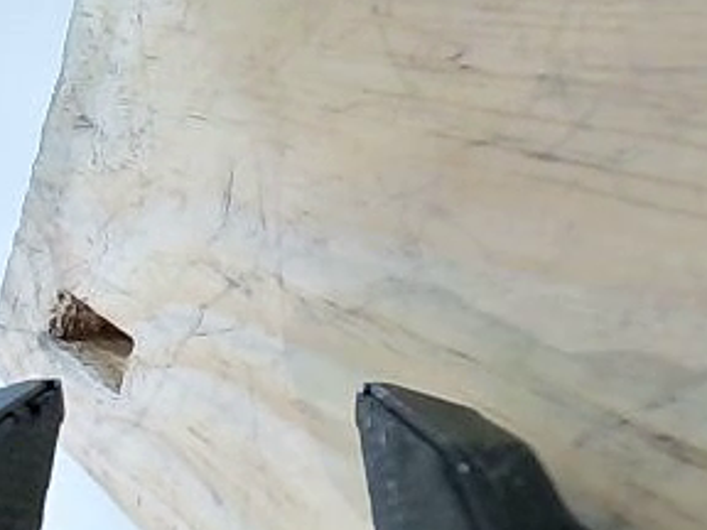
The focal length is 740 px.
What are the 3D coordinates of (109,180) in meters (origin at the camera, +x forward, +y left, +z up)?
(0.177, 0.059, 0.021)

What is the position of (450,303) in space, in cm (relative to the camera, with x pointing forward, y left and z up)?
(11.5, -1.4, -0.6)

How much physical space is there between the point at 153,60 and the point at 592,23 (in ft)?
0.326

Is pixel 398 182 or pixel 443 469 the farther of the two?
pixel 398 182

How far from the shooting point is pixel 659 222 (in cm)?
10.1

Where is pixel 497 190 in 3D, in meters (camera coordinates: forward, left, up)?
(0.115, -0.020, 0.010)

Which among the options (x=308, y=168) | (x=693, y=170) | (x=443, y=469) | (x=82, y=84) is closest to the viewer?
(x=443, y=469)

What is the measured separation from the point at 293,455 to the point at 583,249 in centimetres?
5.7

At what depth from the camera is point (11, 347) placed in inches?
7.68

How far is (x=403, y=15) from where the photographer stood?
13.0 cm

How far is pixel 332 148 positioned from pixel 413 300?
33 mm

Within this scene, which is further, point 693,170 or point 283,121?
point 283,121

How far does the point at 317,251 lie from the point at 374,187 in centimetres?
1.4

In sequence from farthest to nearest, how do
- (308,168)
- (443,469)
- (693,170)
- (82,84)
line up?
(82,84), (308,168), (693,170), (443,469)

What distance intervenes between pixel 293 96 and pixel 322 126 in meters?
0.011

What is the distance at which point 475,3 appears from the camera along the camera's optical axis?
12.3cm

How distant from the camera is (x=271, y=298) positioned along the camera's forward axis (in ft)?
0.446

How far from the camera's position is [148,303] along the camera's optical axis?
15.9cm

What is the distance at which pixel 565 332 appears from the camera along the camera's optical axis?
10.4 centimetres

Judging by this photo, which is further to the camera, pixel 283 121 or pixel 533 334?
pixel 283 121

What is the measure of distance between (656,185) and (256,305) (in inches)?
2.64

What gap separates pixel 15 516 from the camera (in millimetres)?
77

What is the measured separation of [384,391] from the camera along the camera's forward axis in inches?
3.41
